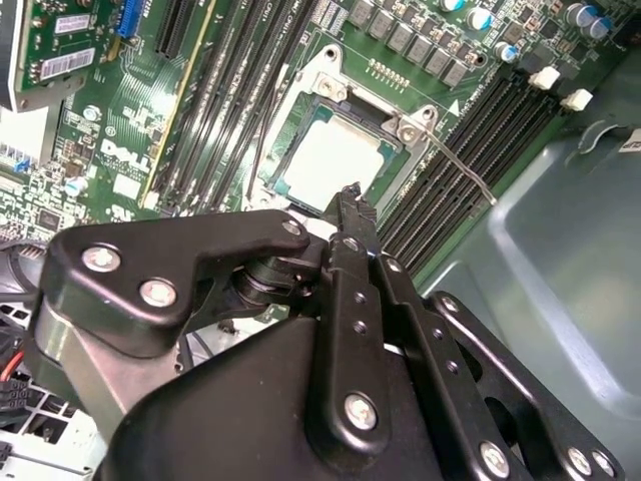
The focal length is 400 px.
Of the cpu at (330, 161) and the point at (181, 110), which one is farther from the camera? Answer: the cpu at (330, 161)
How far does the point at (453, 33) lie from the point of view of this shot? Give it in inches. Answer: 7.0 inches
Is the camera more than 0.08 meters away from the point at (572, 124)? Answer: yep
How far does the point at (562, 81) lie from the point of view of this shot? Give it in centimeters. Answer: 17.1 centimeters
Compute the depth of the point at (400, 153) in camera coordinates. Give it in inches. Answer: 8.2 inches
